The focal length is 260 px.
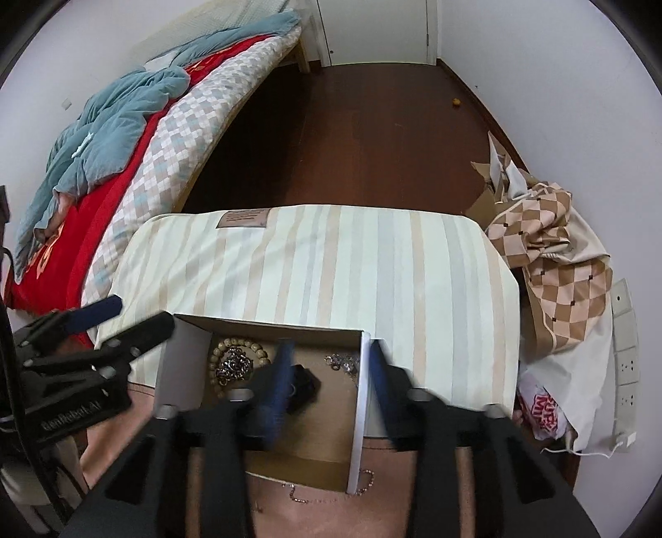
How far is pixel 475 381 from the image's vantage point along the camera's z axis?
0.663ft

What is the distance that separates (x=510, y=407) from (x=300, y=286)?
26.0 centimetres

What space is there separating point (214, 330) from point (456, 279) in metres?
0.257

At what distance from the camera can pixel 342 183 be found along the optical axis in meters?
0.933

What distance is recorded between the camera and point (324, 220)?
0.978 ft

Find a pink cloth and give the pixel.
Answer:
(323, 509)

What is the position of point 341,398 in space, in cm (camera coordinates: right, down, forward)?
(1.1, 10.8, 21.9)

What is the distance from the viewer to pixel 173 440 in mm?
55

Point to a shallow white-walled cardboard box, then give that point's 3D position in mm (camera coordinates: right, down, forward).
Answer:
[364, 397], at (23, 76, 154)

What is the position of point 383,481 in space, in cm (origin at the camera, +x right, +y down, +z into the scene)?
(5.1, 18.7, 17.9)

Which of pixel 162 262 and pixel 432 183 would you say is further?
pixel 432 183

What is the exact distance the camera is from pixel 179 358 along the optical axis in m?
0.207

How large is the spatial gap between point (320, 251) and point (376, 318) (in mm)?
97

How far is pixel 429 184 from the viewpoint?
875 mm

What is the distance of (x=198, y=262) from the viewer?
0.999 feet

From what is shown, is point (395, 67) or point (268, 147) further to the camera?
point (395, 67)

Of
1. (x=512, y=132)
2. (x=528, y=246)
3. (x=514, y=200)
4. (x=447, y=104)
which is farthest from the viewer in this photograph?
(x=447, y=104)

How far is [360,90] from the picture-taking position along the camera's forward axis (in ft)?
4.120

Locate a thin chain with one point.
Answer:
[364,484]

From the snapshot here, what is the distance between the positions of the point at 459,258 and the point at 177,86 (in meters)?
0.913
